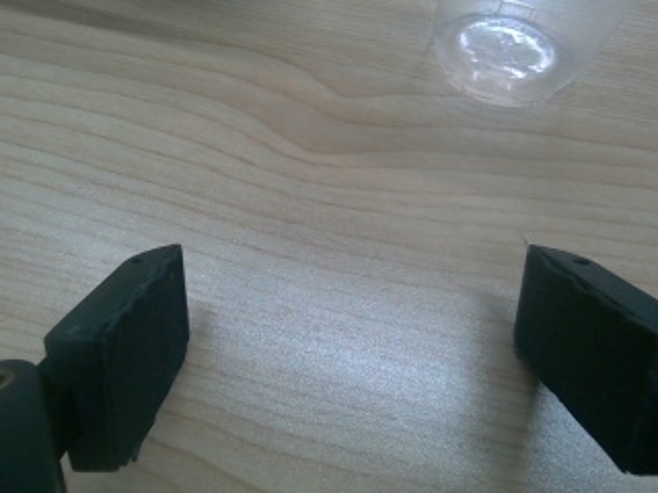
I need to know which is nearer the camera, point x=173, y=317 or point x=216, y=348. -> point x=173, y=317
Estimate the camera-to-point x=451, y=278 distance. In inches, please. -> about 4.4 inches
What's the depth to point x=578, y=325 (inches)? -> about 2.9 inches
